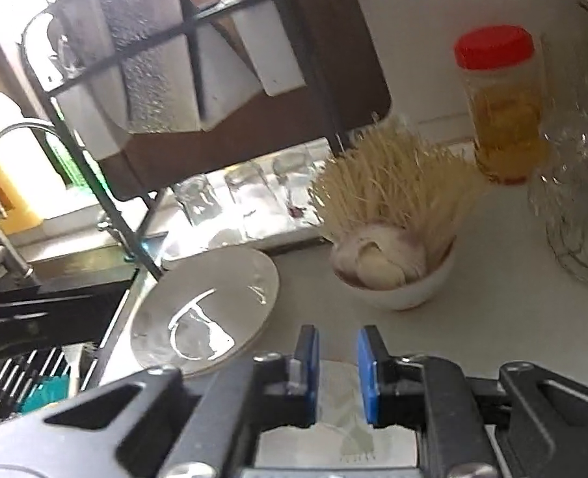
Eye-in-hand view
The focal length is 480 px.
Prompt: Let me know the depth of pixel [488, 337]. Reply in plain English.
Response: The camera is 391 mm from pixel [488, 337].

Prompt: Determine whether pixel [511, 305] is positioned at a distance of less than 200 mm from the camera. True or false?
Response: false

Prompt: What's the depth of pixel [261, 152] in this frame? Reply in plain English.
Response: About 567 mm.

Prompt: Pixel [276, 75] and pixel [579, 73]: distance? Reply in plain English.
Response: Just about 363 mm.

Prompt: For this image, is the camera closer to pixel [579, 73] or not, when compared with pixel [224, 401]? True or false?
Response: false

Prompt: How far is pixel [276, 75] from me, looking through this camera? Reply in plain English.
Response: The camera is 453 mm from pixel [276, 75].

Prompt: Estimate the camera's range to pixel [583, 253]. Reply in plain English.
Response: 397 mm from the camera.

Prompt: If you measured straight from pixel [261, 152] to pixel [511, 305] with a ruler, what would you get? Reply in plain English.
Response: About 331 mm.

